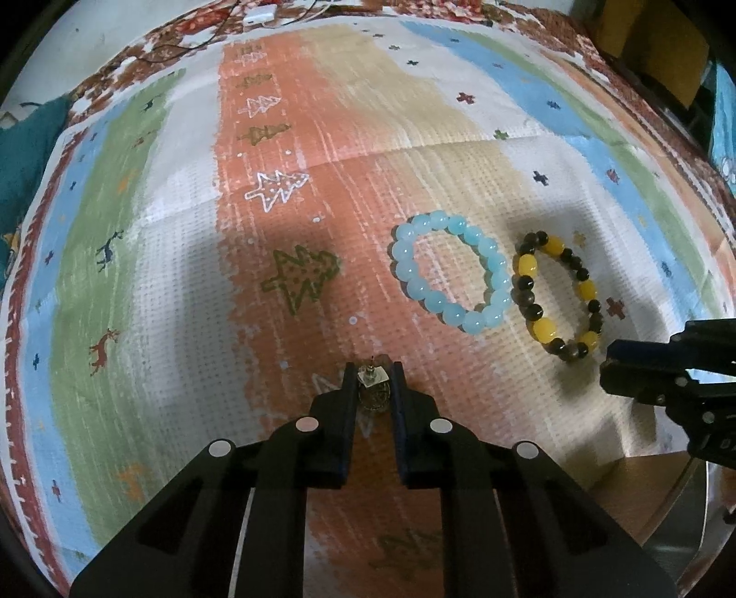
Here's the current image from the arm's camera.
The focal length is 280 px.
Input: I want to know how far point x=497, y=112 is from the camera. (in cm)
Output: ~21.5 cm
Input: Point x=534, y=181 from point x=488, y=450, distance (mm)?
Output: ~199 mm
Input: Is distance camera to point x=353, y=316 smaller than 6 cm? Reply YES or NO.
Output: NO
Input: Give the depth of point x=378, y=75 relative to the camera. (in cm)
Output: ~23.1 cm
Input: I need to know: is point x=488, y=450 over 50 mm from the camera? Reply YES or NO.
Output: YES
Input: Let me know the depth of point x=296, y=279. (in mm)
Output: ~142 mm
